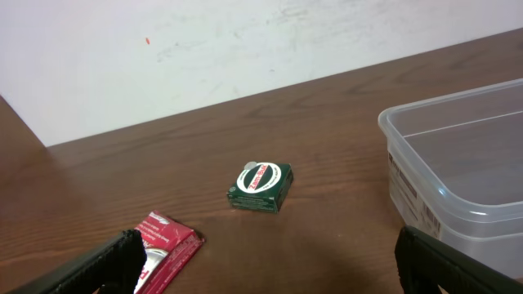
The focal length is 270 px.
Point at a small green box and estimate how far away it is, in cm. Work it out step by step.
Location: (258, 190)
Opposite edges: (234, 182), (288, 189)
Apparent size = sqrt((288 - 234)**2 + (189 - 182)**2) = 54 px
Physical size ~ 6.6 cm
Distance from the camera = focal length * physical size / apparent size = 270 * 6.6 / 54 = 33.0 cm
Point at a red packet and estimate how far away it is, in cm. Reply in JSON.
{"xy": [173, 242], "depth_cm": 26.9}
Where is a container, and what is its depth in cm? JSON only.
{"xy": [454, 133], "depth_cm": 27.9}
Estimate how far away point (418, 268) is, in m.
0.080
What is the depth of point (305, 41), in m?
0.551
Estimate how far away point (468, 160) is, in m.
0.300
